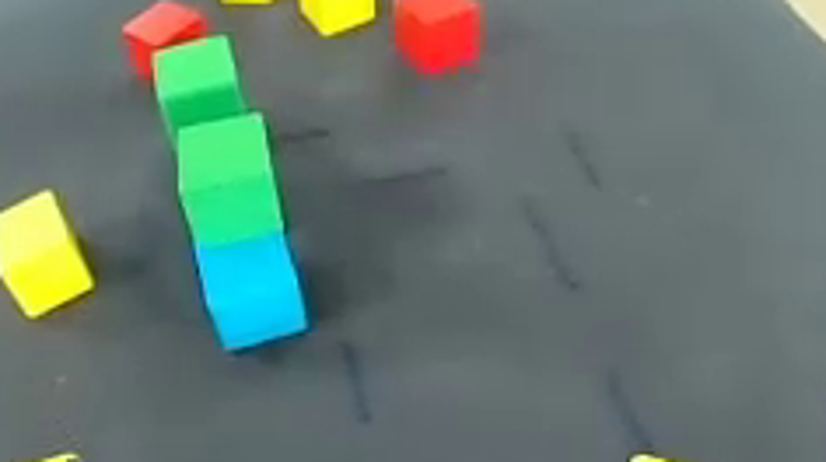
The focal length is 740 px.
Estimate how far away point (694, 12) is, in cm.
38.3
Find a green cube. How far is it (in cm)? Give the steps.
Position in the image: (232, 201)
Edge pixels: (179, 189), (272, 172)
Apparent size = √((272 - 179)² + (189 - 172)²) = 95 px
True size ≈ 3.0 cm
Distance = focal length × true size / apparent size = 740 × 3.0 / 95 = 23.4 cm
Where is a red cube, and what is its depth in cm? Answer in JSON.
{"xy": [442, 22], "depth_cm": 33.2}
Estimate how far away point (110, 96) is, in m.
0.35
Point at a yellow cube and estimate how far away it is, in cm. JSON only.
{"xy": [29, 236], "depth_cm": 25.2}
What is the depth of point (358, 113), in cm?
33.3
